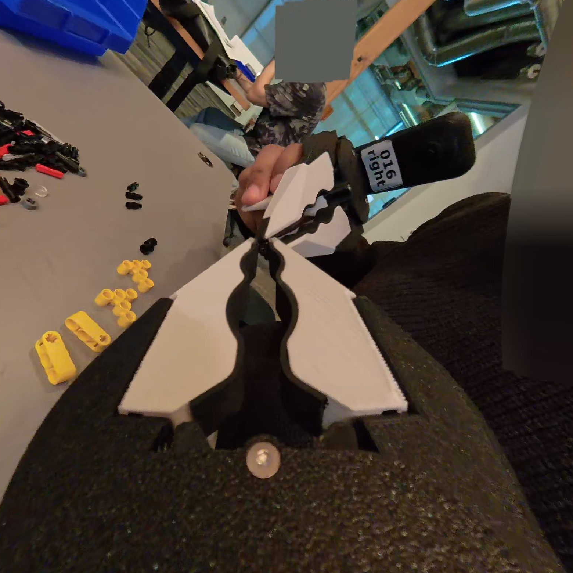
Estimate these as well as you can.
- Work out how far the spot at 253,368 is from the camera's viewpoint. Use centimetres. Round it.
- 24 centimetres
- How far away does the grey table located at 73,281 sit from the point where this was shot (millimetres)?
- 162 millimetres
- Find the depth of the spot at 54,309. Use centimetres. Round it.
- 14 centimetres
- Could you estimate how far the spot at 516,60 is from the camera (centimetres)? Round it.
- 275 centimetres
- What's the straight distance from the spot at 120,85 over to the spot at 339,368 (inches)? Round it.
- 20 inches
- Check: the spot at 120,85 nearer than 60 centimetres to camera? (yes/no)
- Yes
